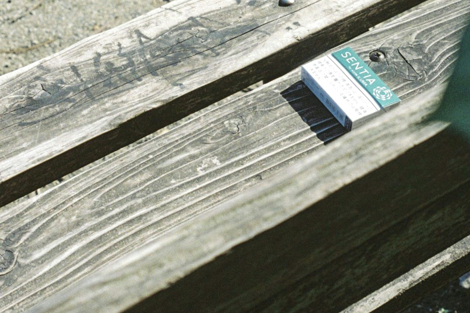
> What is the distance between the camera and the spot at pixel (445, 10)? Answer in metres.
1.020
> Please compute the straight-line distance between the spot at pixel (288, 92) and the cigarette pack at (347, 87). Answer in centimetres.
5.0
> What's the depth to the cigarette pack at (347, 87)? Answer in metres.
0.965
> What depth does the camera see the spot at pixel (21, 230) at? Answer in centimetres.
91.0
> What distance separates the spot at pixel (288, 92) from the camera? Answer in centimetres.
98.2
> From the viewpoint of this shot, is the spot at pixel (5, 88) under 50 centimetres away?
No
